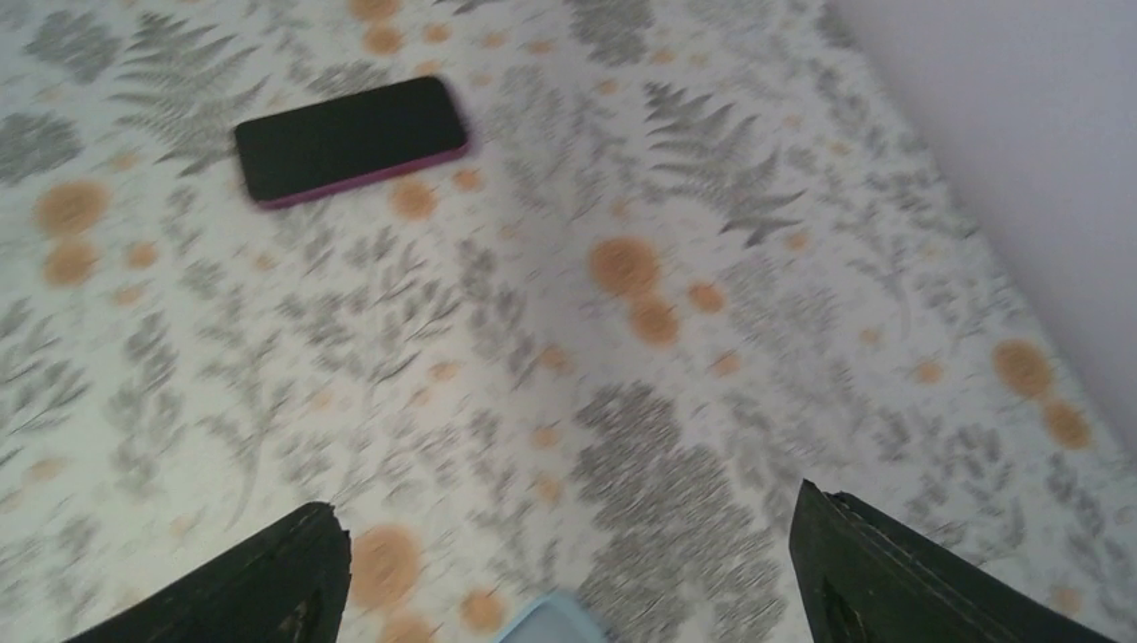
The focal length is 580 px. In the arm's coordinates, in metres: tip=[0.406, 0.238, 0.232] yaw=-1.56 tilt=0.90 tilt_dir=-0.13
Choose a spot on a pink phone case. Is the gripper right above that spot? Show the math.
Pink phone case: at (452, 154)
Where the gripper would land: (516, 578)
Gap right in the image ~ -0.055 m
Gap up in the image ~ 0.259 m
Image right, in the arm's axes = (cos(yaw), sin(yaw)) = (cos(-1.56), sin(-1.56)) = (0.011, -1.000)
Image up, in the arm's axes = (-sin(yaw), cos(yaw)) = (1.000, 0.011)
Move = gap right * image right + gap up * image up = -0.055 * (0.011, -1.000) + 0.259 * (1.000, 0.011) = (0.258, 0.058) m
Goal = tip + move = (0.406, 0.238) + (0.258, 0.058) = (0.664, 0.296) m
Distance to move = sqrt(0.258**2 + 0.058**2) = 0.264 m
Lined up (within 0.02 m)? 0.264 >= 0.02, so no
